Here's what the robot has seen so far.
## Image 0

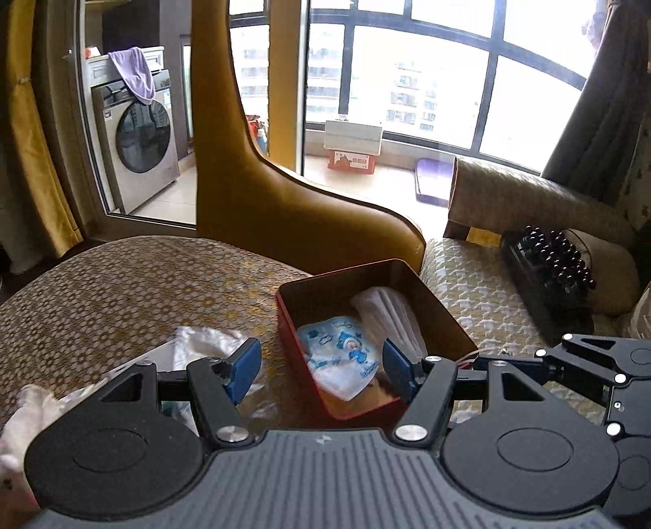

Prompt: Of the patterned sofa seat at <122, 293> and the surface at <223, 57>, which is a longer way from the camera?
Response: the surface at <223, 57>

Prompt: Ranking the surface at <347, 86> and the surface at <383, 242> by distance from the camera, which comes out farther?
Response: the surface at <347, 86>

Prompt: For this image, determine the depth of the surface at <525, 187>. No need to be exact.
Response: 57 centimeters

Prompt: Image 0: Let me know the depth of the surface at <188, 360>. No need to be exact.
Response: 31 centimeters

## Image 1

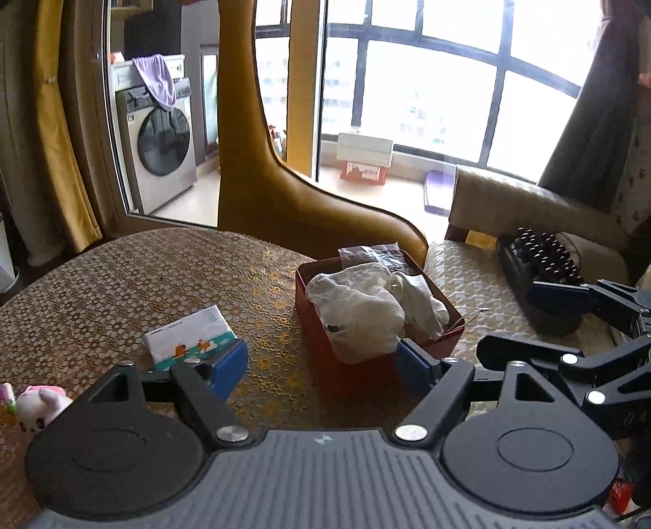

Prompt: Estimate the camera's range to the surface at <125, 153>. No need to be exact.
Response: 137 centimeters

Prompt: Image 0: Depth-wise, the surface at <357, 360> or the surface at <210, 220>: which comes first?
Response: the surface at <357, 360>

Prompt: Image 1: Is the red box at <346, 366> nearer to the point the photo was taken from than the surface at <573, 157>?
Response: yes

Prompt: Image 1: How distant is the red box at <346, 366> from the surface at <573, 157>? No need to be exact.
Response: 86 centimeters

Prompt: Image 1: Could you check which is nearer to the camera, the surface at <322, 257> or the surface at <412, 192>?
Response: the surface at <322, 257>

